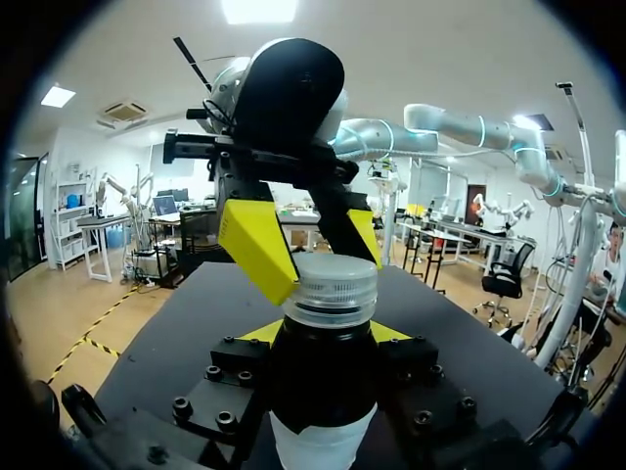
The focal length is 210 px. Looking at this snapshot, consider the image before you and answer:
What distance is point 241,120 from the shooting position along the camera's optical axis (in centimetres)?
10.7

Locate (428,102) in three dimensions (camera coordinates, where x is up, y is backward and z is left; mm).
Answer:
(1922, -2076, -1476)

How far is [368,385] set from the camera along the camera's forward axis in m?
0.073

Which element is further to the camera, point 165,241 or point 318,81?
point 165,241

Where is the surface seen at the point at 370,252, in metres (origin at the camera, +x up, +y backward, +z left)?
(-0.005, -0.115, -0.028)

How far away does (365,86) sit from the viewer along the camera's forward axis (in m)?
2.023

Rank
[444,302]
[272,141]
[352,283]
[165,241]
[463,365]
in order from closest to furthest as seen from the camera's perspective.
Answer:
[352,283] → [272,141] → [463,365] → [444,302] → [165,241]

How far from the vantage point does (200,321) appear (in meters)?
0.308

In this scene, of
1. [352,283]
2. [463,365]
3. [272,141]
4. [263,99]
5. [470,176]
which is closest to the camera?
[352,283]

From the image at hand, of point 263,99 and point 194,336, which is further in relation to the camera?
point 194,336

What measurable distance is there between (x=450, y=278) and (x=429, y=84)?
2.788 metres

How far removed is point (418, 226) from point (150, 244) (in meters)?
3.261

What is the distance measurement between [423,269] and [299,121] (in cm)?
331.0

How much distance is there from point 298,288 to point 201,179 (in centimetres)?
446.0

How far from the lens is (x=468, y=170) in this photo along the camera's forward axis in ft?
14.944

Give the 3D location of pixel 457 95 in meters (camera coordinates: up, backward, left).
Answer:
(1.868, -1.697, -1.727)

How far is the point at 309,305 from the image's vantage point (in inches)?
2.87

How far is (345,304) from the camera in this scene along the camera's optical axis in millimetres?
73

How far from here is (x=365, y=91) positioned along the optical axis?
213.9 centimetres

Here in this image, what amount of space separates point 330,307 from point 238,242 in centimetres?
4.5

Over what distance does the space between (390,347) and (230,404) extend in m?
0.064

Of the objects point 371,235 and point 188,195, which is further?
point 188,195

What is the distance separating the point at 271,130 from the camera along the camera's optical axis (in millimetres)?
120
